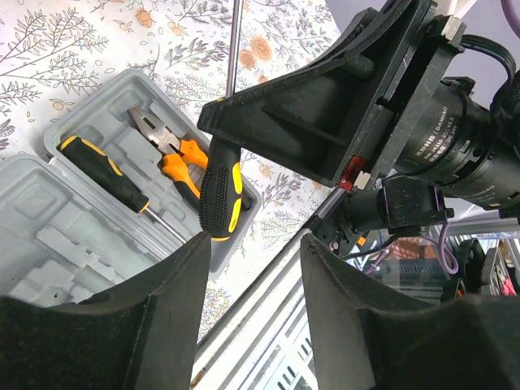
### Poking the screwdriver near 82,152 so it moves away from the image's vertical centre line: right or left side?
Right

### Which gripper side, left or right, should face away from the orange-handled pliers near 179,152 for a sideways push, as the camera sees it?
Right

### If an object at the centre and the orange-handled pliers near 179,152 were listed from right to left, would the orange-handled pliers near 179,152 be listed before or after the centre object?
After

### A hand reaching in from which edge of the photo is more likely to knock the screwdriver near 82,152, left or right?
Left

